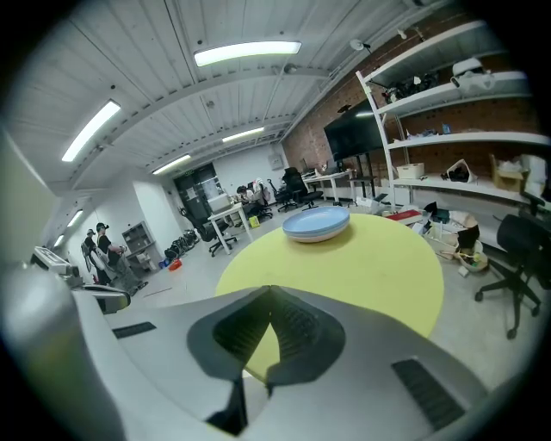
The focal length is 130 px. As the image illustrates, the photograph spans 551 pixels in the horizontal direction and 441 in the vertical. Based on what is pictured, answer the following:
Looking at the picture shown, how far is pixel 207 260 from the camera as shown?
231.7 centimetres

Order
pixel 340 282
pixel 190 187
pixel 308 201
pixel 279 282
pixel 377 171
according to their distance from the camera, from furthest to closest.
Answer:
pixel 190 187, pixel 308 201, pixel 377 171, pixel 279 282, pixel 340 282

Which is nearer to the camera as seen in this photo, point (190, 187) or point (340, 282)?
point (340, 282)

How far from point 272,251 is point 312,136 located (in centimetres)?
386.7

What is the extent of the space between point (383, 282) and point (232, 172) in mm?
5505

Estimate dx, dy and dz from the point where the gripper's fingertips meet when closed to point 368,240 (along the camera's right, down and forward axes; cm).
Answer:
(27.5, -0.3, 20.6)

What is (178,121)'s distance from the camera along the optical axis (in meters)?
1.882

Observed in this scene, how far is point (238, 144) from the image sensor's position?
4.308m

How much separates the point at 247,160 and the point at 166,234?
3980 millimetres

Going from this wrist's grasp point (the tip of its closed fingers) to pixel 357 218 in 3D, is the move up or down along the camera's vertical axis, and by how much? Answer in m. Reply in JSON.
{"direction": "up", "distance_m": 0.071}

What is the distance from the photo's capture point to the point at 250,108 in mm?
2524

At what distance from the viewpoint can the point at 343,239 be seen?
1.199 ft

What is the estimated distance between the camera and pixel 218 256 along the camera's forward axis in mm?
2349

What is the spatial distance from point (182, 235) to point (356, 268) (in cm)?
514.0

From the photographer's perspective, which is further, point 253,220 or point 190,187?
point 190,187

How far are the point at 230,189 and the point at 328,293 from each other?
5.338 meters

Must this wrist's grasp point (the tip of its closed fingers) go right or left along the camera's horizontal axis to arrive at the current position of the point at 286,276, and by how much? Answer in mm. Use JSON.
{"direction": "right", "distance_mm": 40}

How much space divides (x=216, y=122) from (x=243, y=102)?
2.799 ft

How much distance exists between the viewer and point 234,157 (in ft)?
15.792

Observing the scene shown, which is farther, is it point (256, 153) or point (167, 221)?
point (256, 153)

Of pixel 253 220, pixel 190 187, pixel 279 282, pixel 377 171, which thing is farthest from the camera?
pixel 190 187

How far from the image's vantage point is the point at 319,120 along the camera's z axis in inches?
101.60

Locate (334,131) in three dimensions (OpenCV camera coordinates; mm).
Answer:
(1088, -1616, 1886)

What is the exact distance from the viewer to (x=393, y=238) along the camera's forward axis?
0.908 ft

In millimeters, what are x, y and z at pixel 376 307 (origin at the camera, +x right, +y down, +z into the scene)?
(166, 136, 152)

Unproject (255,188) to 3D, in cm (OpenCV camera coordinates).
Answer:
(-48.7, -96.4, 351.7)

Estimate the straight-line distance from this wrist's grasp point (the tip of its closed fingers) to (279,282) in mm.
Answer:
207
